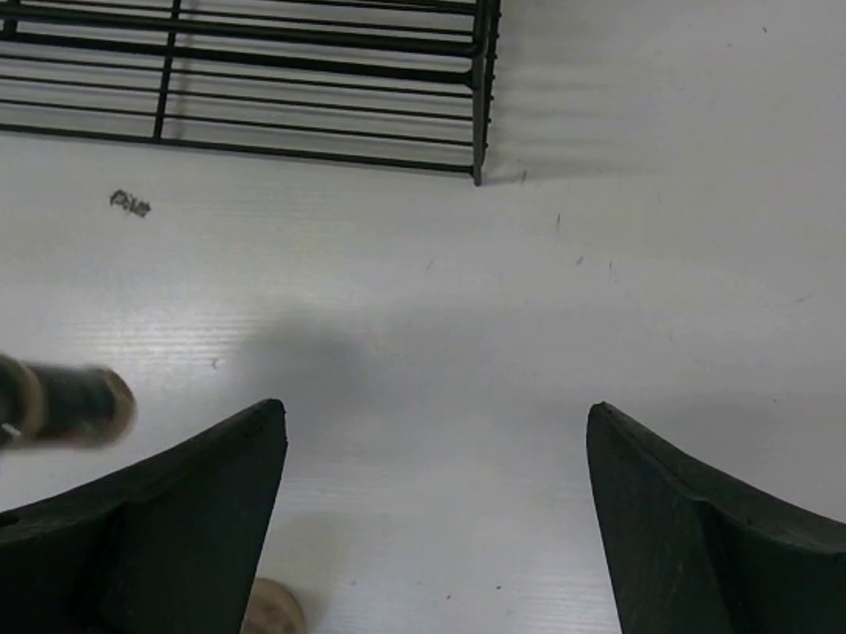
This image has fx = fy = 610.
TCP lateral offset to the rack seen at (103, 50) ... left: 23.3 centimeters
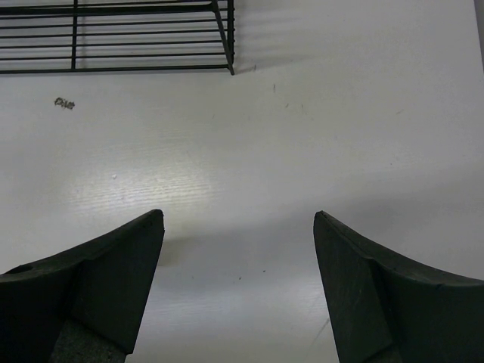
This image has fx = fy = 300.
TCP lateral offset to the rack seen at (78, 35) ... left: 22.8 centimeters
